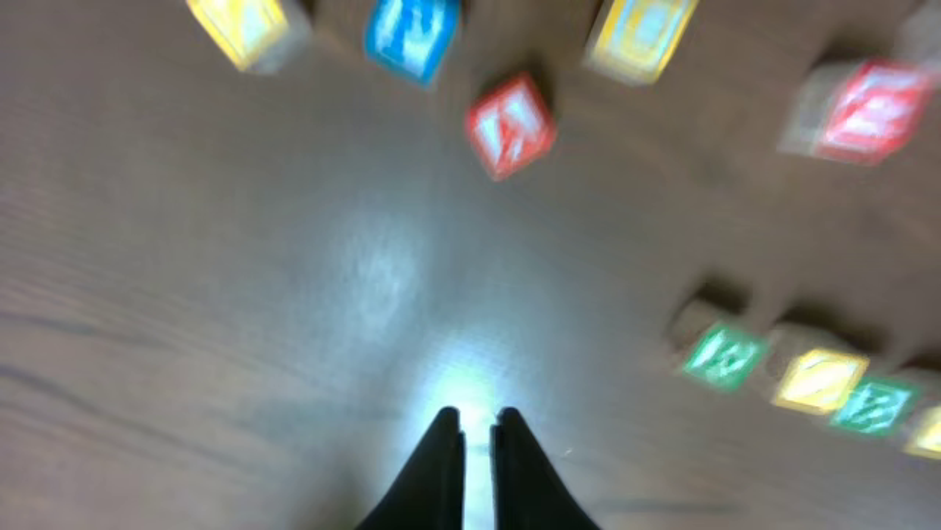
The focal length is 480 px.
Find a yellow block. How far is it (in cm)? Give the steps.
Position in the image: (825, 373)
Edges: (785, 372), (852, 389)
Apparent size = sqrt((852 - 785)^2 + (389 - 372)^2) = 69 px
Real size ≈ 3.5 cm
Depth = focal length * real size / apparent size = 480 * 3.5 / 69 = 24.3 cm
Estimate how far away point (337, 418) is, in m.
0.294
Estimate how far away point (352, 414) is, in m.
0.293
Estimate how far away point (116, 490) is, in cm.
32.3
